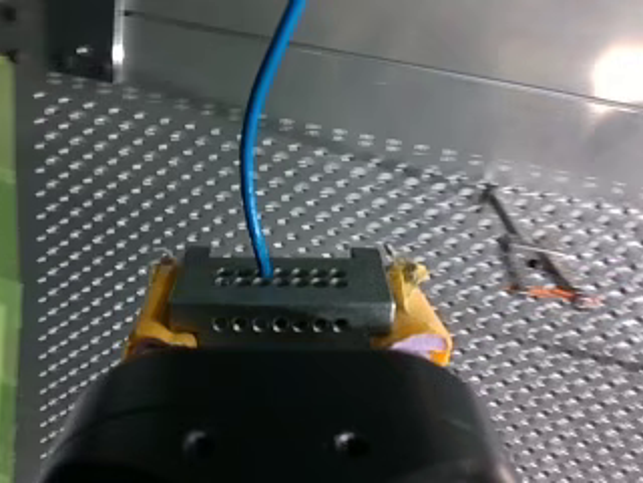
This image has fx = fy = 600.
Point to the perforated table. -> (159, 182)
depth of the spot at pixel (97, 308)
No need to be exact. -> 52 cm
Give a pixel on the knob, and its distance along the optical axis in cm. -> knob not visible
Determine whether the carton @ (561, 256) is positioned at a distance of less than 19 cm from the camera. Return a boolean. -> not in frame
